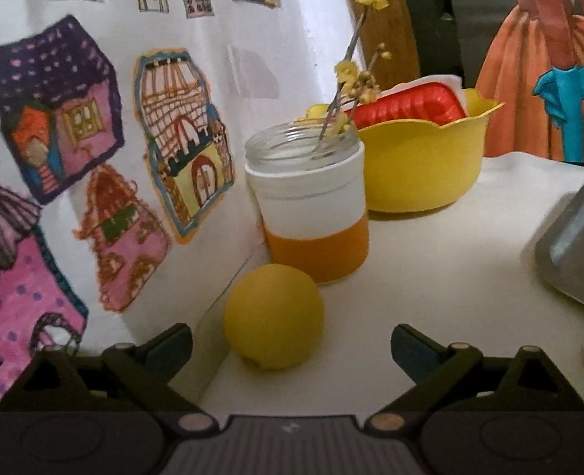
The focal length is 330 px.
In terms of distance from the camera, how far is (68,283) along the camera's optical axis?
9.6 cm

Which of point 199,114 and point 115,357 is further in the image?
point 199,114

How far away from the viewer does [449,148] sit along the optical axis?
232 mm

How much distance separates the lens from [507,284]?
192 millimetres

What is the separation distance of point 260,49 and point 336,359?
263 mm

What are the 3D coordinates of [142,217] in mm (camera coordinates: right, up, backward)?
(-65, 9, -133)

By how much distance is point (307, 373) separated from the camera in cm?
17.2

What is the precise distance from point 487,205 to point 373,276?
0.159 metres

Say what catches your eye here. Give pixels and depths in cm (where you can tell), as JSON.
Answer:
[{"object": "glass jar", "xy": [311, 206]}, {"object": "yellow bowl", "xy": [421, 163], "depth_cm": 24.2}, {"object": "metal tray", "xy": [575, 228]}, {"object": "yellow lemon", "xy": [274, 315], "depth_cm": 15.6}]

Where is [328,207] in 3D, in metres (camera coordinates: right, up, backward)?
(0.023, 0.019, -0.207)

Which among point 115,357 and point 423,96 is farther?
point 423,96

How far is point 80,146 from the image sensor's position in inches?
3.98

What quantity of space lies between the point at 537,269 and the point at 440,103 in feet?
0.513

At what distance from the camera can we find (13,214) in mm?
76

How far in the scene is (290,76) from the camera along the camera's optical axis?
33.2 centimetres

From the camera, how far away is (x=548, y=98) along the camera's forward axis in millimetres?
476

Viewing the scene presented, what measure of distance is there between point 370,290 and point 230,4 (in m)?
0.251

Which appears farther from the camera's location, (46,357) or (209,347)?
(209,347)
